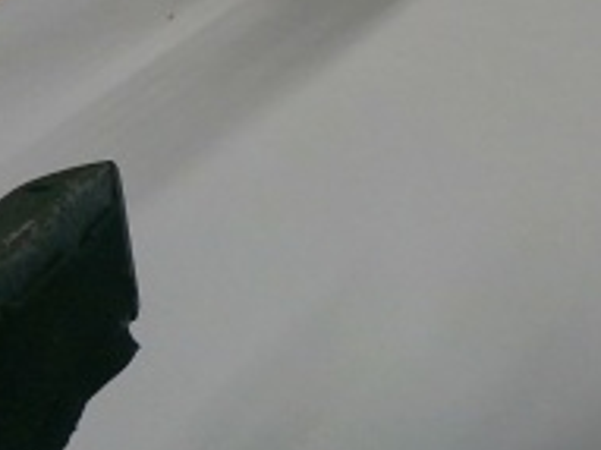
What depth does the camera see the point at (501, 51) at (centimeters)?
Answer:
Roughly 22.5cm.
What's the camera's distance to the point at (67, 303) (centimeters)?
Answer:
Roughly 8.3cm.
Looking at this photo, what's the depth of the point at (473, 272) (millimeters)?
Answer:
Roughly 165mm.
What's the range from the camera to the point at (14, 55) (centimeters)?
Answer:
Roughly 35.6cm.
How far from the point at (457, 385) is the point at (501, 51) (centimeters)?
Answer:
Roughly 12.8cm.
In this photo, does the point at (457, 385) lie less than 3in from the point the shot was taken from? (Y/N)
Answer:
N.
